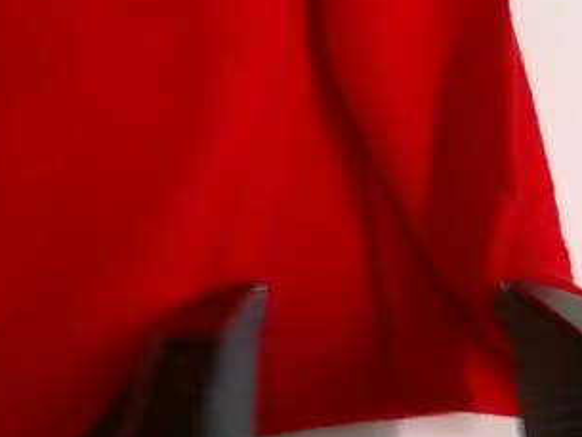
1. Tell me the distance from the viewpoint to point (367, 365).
0.106 m
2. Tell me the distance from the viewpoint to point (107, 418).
0.068 m
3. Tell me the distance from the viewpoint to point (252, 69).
0.114 m
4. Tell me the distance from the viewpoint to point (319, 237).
0.110 m
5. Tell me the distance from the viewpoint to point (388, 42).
0.116 m
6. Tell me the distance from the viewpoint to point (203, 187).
0.106 m
